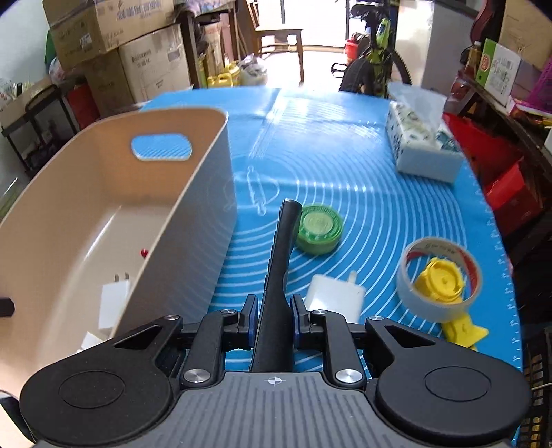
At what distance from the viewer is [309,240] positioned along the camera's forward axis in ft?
0.751

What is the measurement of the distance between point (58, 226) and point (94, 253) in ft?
0.189

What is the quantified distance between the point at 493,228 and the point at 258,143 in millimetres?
351

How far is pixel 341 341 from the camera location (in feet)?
0.245

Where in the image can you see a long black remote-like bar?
[281, 262]

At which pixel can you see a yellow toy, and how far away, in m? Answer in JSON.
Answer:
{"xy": [443, 286], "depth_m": 0.187}

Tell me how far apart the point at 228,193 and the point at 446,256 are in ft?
0.708

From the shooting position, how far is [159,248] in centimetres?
11.3

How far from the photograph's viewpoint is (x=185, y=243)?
0.141 metres

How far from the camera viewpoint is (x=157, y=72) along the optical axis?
784 millimetres

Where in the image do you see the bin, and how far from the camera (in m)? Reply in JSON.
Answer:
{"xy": [193, 193], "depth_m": 0.139}

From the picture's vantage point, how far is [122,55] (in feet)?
1.938

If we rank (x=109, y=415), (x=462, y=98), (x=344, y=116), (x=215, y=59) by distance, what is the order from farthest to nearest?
(x=215, y=59)
(x=462, y=98)
(x=344, y=116)
(x=109, y=415)

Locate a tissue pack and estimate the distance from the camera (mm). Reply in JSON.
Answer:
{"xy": [423, 152], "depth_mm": 268}

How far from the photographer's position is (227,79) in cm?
124.4

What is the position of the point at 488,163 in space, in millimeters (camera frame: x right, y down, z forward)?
(773, -289, 667)

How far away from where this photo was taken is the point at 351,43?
1500 mm

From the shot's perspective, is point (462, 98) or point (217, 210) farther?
point (462, 98)

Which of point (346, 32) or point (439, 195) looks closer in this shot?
point (439, 195)

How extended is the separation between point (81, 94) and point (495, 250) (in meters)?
1.315

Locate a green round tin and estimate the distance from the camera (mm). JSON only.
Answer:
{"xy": [319, 229], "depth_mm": 234}

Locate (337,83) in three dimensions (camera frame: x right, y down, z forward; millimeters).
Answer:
(470, -1207, 1646)
